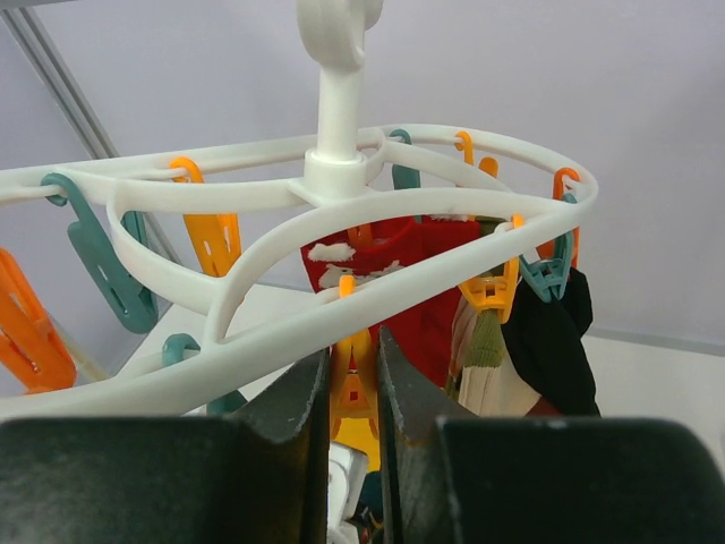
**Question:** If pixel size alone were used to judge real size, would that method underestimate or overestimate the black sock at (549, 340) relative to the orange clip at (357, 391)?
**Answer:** underestimate

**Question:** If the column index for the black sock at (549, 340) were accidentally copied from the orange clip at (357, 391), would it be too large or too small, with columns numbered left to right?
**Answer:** too small

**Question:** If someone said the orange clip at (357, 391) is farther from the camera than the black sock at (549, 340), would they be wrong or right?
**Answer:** wrong

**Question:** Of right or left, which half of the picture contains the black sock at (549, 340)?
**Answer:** right

